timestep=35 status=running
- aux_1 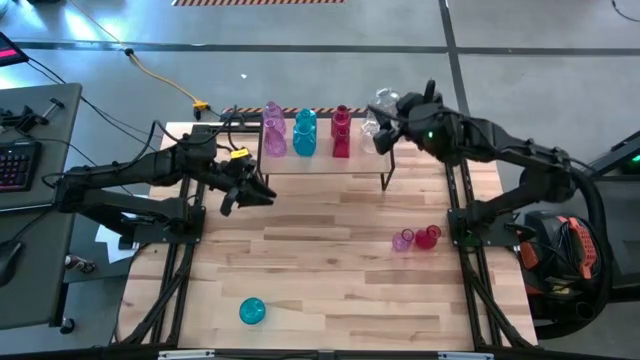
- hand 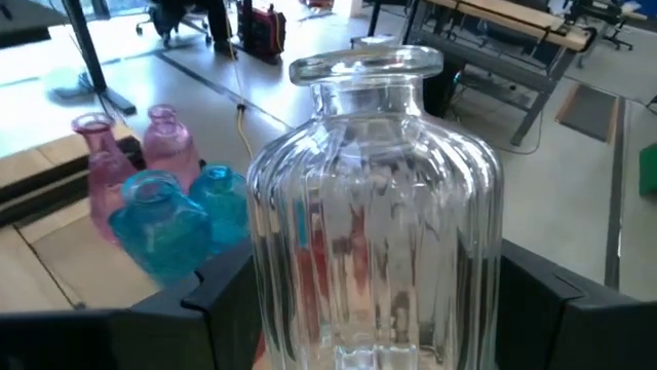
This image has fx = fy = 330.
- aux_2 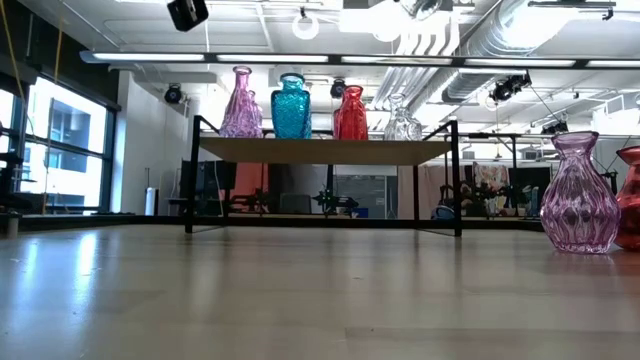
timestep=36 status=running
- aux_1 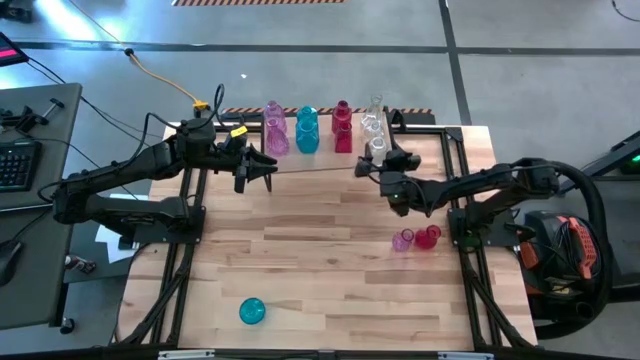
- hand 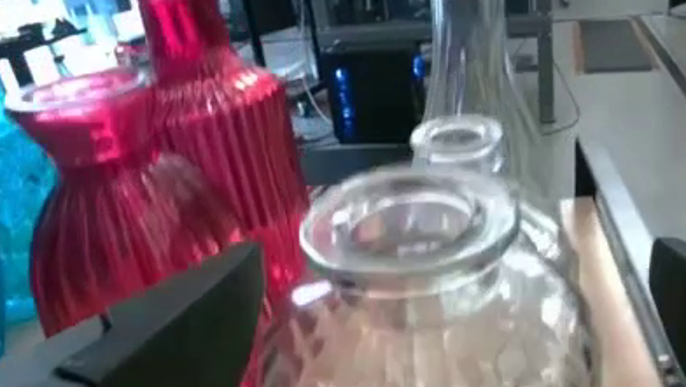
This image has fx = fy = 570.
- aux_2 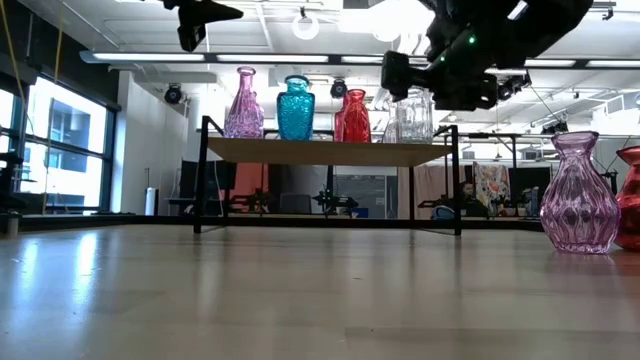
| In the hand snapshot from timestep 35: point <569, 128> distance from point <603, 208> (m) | 1.15 |
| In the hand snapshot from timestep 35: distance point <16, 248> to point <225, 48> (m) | 2.96 |
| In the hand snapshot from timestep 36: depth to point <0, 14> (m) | 3.80 |
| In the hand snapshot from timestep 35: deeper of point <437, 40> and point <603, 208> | point <437, 40> |
